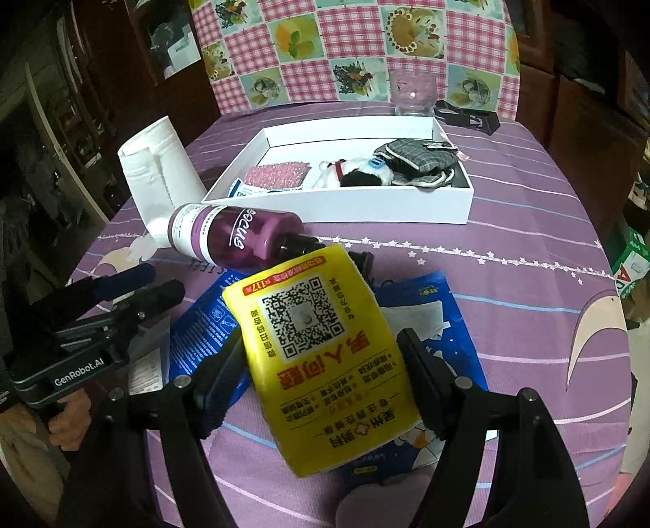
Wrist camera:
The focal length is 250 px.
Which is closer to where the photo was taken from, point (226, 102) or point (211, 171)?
point (211, 171)
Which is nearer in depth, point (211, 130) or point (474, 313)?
point (474, 313)
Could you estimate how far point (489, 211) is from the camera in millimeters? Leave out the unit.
206
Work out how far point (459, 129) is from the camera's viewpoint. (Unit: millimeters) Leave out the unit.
330
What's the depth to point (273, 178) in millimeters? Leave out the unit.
275
